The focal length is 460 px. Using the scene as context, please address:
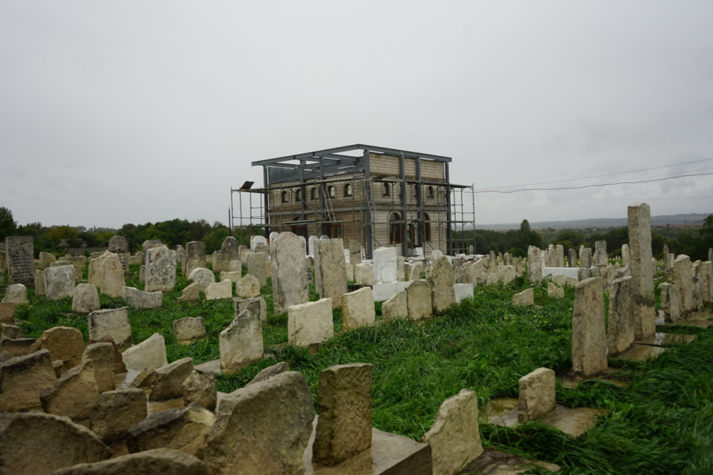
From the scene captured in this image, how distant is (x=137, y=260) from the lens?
24031 millimetres

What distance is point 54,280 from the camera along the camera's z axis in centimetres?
1216

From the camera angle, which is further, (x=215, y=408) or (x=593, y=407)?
(x=593, y=407)

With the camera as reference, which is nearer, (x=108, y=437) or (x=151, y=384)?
(x=108, y=437)

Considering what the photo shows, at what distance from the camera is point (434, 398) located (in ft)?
15.0

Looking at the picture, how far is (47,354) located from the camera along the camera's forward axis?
141 inches

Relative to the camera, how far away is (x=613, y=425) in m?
3.88

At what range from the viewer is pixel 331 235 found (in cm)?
3128

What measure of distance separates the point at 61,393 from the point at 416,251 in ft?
89.6

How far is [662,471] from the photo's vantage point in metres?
3.32

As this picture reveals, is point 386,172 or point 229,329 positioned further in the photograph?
point 386,172

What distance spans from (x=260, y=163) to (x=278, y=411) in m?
32.2

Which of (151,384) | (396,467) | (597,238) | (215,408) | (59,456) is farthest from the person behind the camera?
(597,238)

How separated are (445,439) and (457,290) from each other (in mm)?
7686

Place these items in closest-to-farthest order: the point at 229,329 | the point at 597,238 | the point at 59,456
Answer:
the point at 59,456 < the point at 229,329 < the point at 597,238

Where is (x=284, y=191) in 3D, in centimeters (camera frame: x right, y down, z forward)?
(-525, -331, 3366)

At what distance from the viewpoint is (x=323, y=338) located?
717cm

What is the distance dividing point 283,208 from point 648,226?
2784cm

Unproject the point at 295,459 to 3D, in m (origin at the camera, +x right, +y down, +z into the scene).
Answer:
(-0.33, 1.21, 2.52)

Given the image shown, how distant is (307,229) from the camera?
107 ft

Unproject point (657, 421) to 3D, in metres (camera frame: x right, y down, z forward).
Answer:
(2.55, 1.56, 3.94)

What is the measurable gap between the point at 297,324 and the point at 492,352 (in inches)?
110

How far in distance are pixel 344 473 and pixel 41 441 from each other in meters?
1.53
